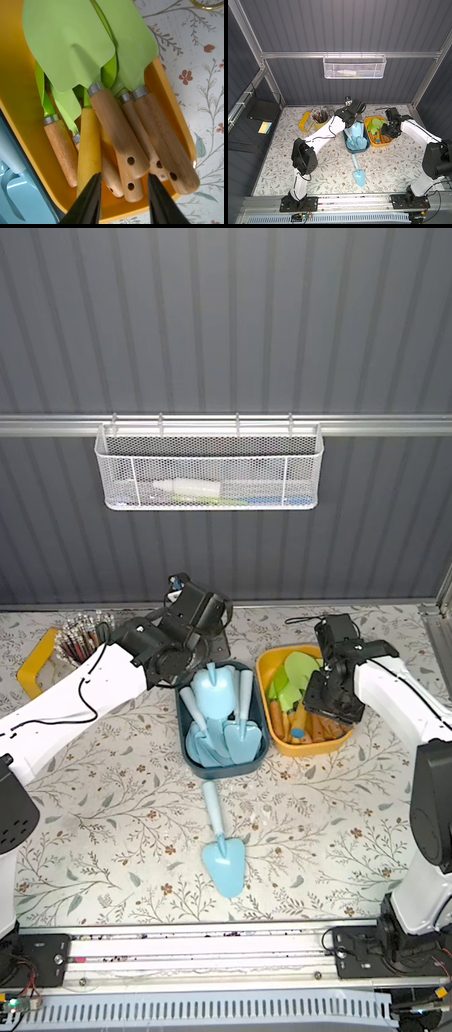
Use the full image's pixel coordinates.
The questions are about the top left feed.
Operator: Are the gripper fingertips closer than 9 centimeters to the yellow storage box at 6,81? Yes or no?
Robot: no
